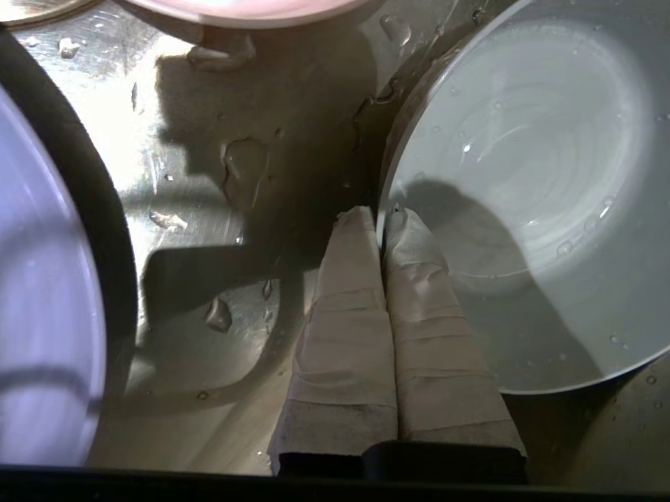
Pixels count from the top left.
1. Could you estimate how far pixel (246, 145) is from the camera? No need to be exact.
0.14 metres from the camera.
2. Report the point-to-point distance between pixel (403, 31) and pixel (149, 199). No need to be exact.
It comes to 0.10 metres.
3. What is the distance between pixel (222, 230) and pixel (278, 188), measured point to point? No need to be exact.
My estimate is 0.02 metres.
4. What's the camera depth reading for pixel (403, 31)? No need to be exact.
0.14 metres or so.
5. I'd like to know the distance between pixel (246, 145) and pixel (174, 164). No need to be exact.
About 0.02 metres, straight-line.
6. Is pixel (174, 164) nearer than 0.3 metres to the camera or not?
yes
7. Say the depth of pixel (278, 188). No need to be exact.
Looks like 0.15 metres.
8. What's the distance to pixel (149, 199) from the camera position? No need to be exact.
About 0.13 metres from the camera.
